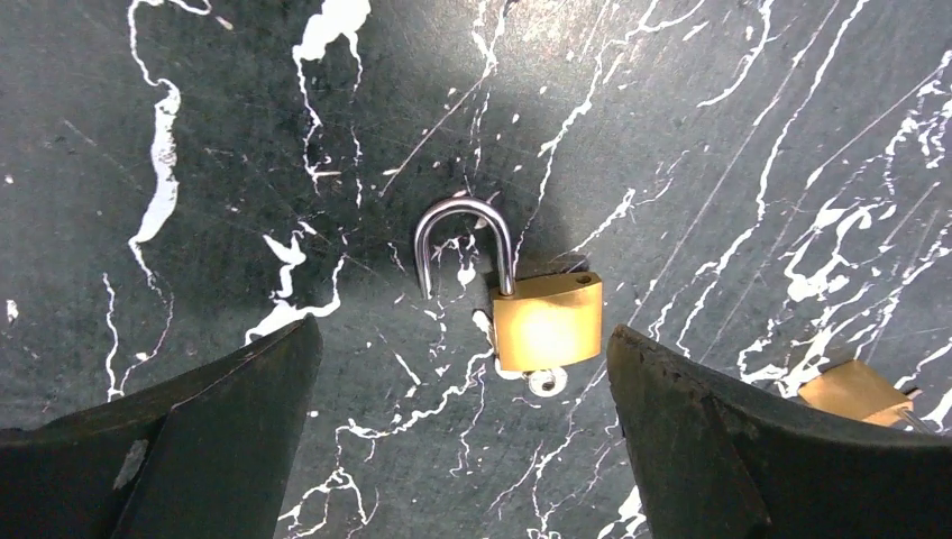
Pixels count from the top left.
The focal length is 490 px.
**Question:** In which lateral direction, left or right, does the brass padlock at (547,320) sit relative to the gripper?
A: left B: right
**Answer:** B

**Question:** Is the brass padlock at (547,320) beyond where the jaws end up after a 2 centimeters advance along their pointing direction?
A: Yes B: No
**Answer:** B

